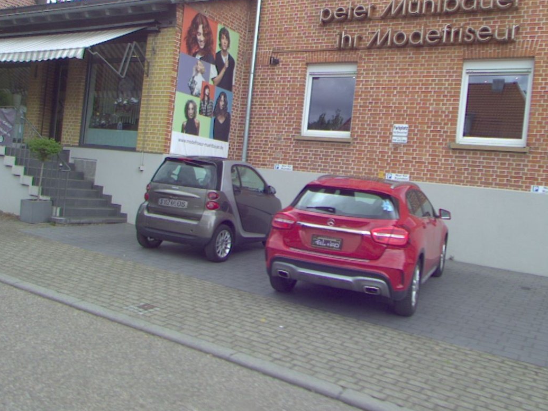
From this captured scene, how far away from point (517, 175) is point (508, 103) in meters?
5.10

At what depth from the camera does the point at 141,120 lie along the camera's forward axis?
36.8 ft

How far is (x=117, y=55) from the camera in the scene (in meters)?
12.8

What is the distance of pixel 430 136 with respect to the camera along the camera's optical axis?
10.5m

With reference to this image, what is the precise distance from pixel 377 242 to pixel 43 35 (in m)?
11.0

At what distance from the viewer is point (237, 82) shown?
12759 millimetres

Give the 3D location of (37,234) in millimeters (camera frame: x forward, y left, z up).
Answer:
(9084, 4055, -471)

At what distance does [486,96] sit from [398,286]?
412 inches

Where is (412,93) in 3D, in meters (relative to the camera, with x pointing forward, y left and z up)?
(10.66, -2.87, 2.23)

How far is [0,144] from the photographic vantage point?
1130cm

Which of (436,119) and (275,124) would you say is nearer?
(436,119)

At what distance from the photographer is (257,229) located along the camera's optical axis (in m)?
9.10

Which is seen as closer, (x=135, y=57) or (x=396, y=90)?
(x=396, y=90)

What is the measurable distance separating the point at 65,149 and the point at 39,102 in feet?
5.43

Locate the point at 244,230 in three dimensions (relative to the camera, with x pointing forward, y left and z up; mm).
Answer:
(8647, 485, -406)

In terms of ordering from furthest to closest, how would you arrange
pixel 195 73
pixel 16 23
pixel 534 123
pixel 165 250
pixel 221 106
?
pixel 16 23
pixel 221 106
pixel 195 73
pixel 534 123
pixel 165 250

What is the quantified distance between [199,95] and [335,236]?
677 centimetres

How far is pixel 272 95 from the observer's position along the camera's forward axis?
12.4 metres

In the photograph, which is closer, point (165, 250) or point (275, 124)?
point (165, 250)

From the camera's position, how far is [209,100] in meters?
11.8

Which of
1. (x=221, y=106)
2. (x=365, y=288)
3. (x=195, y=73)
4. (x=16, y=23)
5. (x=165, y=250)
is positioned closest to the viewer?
(x=365, y=288)

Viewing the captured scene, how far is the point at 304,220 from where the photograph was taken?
591cm

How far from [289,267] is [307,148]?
6332 mm
